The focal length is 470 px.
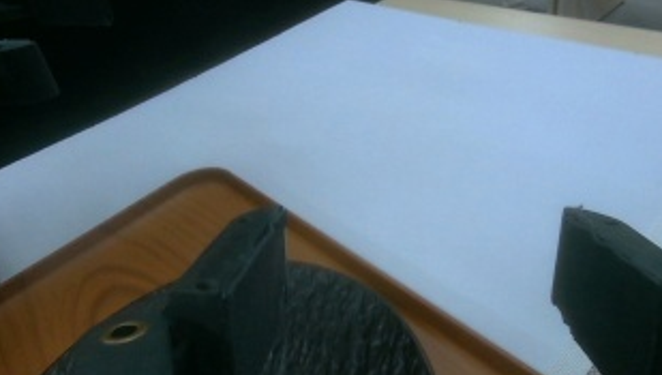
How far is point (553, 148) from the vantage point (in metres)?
0.323

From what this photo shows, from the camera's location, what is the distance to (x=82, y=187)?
0.427 metres

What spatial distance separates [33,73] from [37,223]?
24.5 centimetres

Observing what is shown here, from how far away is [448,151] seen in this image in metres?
0.349

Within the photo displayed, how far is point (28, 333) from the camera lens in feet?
0.990

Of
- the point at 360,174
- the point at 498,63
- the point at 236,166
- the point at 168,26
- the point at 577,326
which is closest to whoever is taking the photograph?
the point at 577,326

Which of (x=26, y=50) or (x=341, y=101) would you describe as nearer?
(x=26, y=50)

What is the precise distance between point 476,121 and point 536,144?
56 millimetres

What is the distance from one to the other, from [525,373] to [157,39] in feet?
3.481

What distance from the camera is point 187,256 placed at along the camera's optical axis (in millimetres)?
322

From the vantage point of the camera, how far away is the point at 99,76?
39.66 inches

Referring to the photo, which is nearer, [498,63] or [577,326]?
[577,326]

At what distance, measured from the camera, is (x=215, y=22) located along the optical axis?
1134mm

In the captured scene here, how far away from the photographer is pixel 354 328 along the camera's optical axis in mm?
223

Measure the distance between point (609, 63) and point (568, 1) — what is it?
1.385 meters

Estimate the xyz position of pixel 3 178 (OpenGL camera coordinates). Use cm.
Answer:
(-30.7, 0.7, -47.0)

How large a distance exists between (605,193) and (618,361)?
243 mm

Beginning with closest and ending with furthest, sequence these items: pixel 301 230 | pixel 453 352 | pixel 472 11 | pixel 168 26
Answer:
pixel 453 352
pixel 301 230
pixel 472 11
pixel 168 26

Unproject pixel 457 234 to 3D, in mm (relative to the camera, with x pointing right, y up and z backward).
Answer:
(79, -29, -284)

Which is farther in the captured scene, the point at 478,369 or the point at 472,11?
the point at 472,11

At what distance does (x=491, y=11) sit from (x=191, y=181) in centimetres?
39.5

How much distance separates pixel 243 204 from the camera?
35.1 cm

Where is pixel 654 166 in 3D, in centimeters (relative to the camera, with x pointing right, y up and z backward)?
(21.4, 1.5, -28.8)
